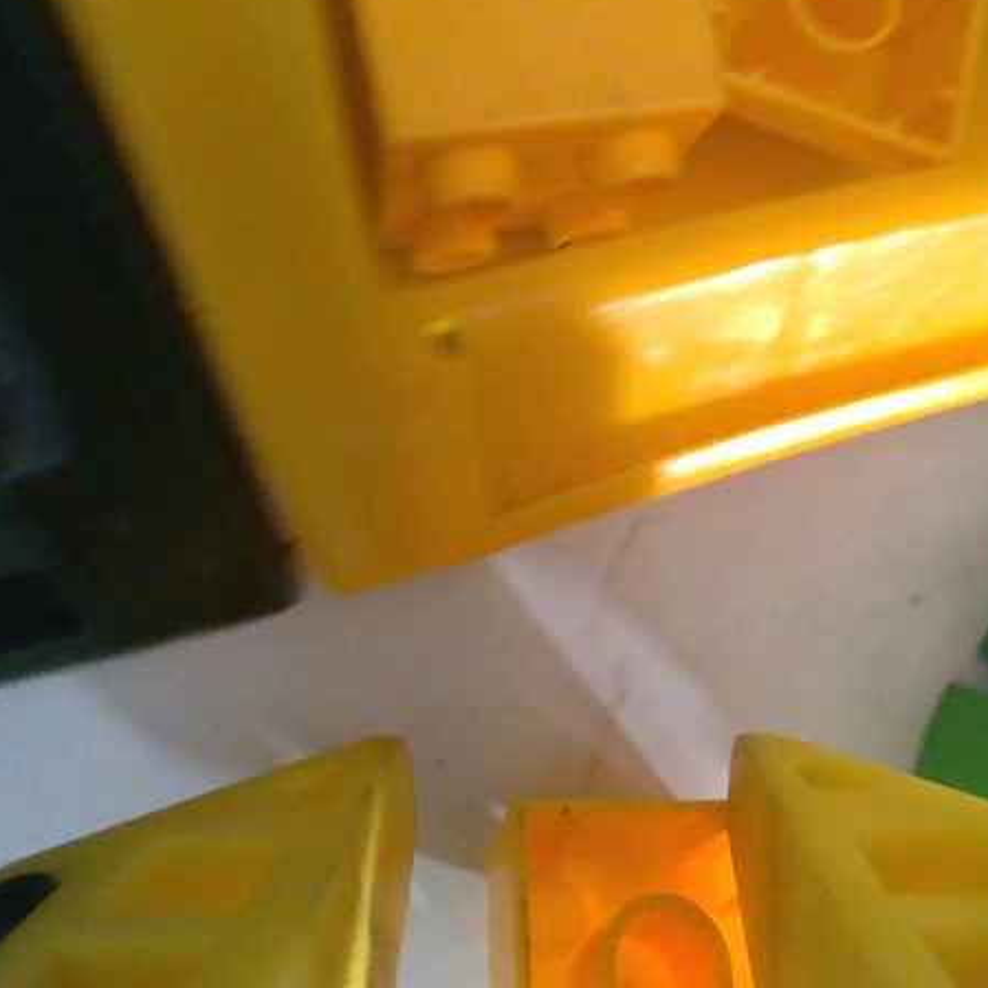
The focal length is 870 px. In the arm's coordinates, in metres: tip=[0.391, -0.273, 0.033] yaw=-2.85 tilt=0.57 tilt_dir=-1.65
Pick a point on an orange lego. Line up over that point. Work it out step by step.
Orange lego: pixel (621, 901)
Spot straight below the gripper: (570, 780)
Gap right in the image ≈ 0.004 m
Gap up in the image ≈ -0.011 m
Image right, in the arm's axes = (cos(yaw), sin(yaw)) = (cos(-2.85), sin(-2.85)) = (-0.958, -0.287)
Image up, in the arm's axes = (-sin(yaw), cos(yaw)) = (0.287, -0.958)
Move = gap right × image right + gap up × image up = 0.004 × (-0.958, -0.287) + (-0.011) × (0.287, -0.958) = (-0.007, 0.009) m
New position = tip + move = (0.391, -0.273) + (-0.007, 0.009) = (0.384, -0.264) m
Distance to move = √((-0.007)² + 0.009²) = 0.011 m
Lined up before the move (within 0.02 m)? 0.011 < 0.02, so yes
